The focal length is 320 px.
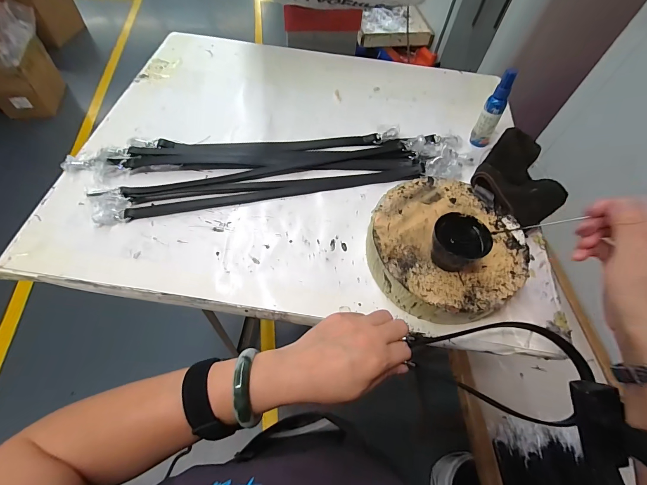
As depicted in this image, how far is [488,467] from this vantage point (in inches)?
26.47

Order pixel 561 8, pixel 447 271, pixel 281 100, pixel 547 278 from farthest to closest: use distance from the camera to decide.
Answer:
pixel 561 8 > pixel 281 100 > pixel 547 278 > pixel 447 271

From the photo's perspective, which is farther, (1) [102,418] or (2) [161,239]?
(2) [161,239]

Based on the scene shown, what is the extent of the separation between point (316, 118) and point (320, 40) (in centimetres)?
41.6

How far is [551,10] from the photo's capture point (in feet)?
3.38

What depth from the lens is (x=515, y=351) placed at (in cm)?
39.4

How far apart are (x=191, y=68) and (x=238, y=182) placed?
325mm

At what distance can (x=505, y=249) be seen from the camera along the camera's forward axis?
0.40 meters

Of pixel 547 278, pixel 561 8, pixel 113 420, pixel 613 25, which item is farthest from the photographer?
pixel 561 8

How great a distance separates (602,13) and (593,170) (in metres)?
0.47

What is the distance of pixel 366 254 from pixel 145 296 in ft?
0.97

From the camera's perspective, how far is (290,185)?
50.9cm

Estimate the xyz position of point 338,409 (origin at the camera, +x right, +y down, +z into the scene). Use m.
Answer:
(0.052, 0.567, 1.078)

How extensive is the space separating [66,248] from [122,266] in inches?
3.24

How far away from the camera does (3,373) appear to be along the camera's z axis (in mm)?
1182

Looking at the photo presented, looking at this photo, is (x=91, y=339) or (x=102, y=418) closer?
(x=102, y=418)

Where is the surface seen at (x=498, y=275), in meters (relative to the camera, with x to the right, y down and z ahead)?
(0.213, 0.040, 0.387)

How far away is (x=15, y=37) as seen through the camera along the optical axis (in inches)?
65.80

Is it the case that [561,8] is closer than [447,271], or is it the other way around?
[447,271]

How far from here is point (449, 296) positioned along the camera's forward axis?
0.37m

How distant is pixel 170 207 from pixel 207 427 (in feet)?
1.07

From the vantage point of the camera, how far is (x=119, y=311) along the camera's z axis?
113.5 centimetres

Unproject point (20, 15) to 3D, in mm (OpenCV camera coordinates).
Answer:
(-1558, -1165, 1640)
